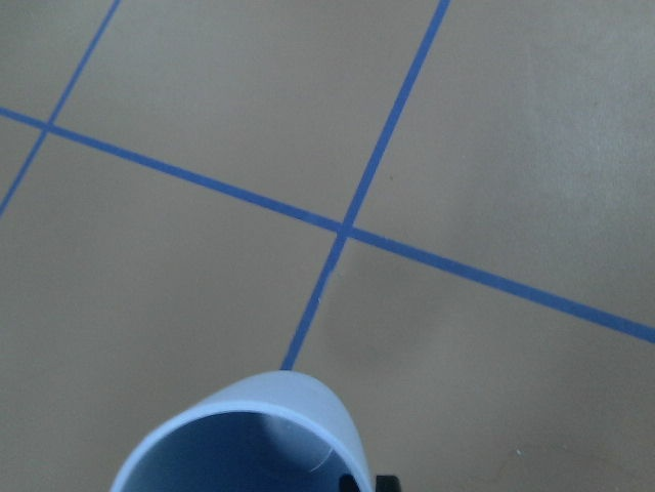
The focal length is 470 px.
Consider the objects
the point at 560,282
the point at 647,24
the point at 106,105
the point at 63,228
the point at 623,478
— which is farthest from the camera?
the point at 106,105

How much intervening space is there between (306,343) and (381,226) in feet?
0.394

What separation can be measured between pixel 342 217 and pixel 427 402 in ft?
0.561

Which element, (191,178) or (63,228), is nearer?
(191,178)

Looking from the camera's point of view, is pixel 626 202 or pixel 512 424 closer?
pixel 512 424

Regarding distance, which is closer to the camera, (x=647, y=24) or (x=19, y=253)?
(x=647, y=24)

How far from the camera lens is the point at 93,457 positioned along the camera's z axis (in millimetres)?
428

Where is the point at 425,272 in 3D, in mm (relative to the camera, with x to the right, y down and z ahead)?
(80, 23, 389)

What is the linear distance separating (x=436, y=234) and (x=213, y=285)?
0.210m

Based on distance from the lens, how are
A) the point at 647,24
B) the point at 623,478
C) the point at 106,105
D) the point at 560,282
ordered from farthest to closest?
the point at 106,105
the point at 647,24
the point at 560,282
the point at 623,478

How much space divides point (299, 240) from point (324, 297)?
6.0 centimetres

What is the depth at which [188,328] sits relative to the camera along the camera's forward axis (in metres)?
0.438

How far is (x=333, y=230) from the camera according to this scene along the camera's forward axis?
42.4 centimetres

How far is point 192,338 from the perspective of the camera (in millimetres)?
434

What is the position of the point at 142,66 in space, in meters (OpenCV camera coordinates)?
(-0.220, -0.212, 0.562)

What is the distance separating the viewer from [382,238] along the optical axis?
0.408 metres

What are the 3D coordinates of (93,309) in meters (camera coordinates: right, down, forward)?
(-0.236, 0.065, 0.477)

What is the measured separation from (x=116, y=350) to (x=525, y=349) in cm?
36.6

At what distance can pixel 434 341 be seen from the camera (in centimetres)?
37.1

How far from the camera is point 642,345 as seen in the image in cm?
32.9

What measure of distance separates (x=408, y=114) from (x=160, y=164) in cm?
25.9

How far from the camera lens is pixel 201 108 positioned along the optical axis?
1.691 feet

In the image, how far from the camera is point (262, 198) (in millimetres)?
454
